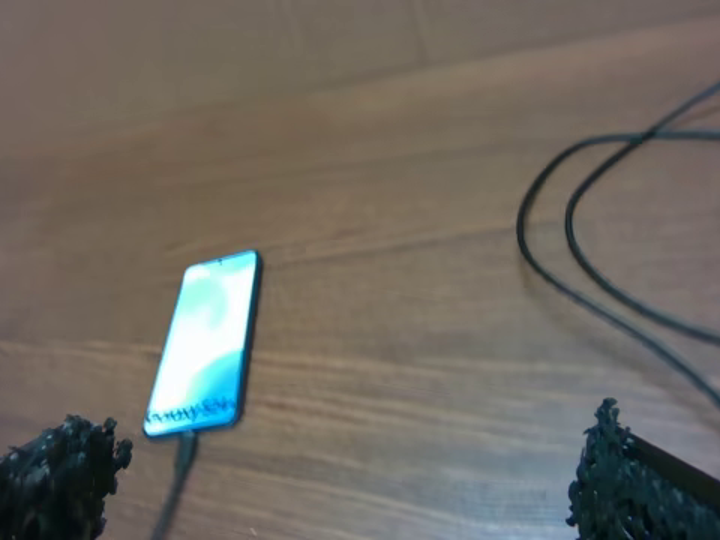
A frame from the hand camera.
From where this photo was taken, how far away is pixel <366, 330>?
It's roughly 345 millimeters from the lens.
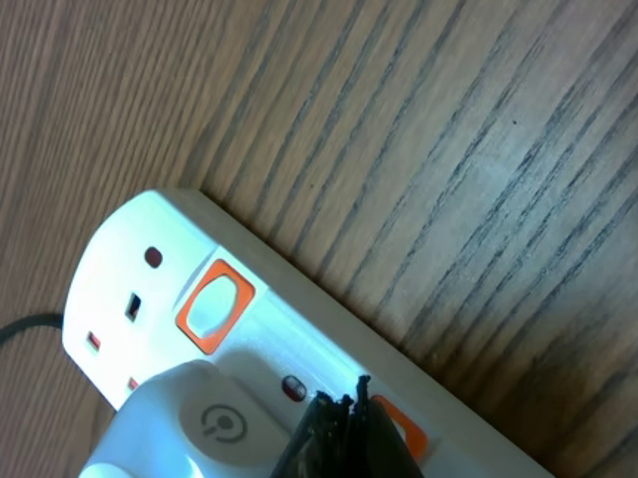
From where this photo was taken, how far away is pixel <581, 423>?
It's roughly 101 millimeters from the lens.
